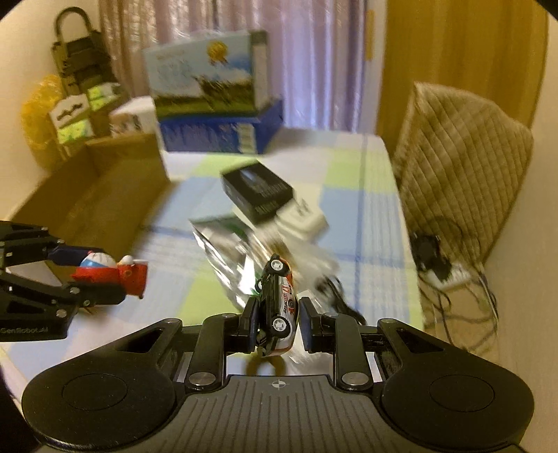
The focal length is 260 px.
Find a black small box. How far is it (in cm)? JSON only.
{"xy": [258, 192], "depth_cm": 41.1}
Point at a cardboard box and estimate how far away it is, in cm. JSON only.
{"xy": [219, 74], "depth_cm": 45.8}
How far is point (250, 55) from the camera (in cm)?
41.9
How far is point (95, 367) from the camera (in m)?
0.051
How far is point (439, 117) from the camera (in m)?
0.510
